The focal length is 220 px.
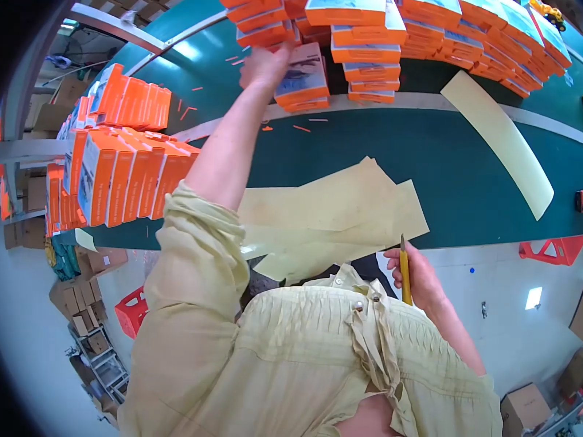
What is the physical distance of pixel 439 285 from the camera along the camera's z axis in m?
0.28

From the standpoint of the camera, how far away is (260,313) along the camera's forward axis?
0.656 ft

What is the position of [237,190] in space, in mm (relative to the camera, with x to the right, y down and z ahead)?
(-64, -33, 258)

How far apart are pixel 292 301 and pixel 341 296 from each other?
0.05m

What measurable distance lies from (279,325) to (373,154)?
0.36m

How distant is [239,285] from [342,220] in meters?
0.26

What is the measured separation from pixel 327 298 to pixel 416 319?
0.10 m

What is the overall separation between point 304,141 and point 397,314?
374 millimetres

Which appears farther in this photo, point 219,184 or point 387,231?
point 387,231

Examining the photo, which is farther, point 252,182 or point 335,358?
point 252,182

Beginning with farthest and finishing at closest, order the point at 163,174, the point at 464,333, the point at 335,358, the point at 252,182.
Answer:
the point at 252,182, the point at 163,174, the point at 464,333, the point at 335,358

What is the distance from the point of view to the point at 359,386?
143mm

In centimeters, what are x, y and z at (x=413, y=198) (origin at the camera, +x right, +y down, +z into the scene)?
(24.2, -4.3, 39.9)

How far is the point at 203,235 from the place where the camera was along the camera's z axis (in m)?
0.21

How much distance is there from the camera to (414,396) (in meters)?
0.12

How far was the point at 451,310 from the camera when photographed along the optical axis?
0.27 meters

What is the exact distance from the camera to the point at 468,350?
0.23 metres

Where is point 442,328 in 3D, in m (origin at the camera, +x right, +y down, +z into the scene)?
(0.239, 0.178, 0.267)

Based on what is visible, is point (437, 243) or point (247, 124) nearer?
point (247, 124)

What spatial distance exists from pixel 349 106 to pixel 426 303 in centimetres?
40.1

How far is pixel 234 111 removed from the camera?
0.824 feet

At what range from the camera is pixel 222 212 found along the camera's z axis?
228mm

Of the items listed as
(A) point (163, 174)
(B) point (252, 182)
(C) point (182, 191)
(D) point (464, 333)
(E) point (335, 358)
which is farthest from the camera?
(B) point (252, 182)
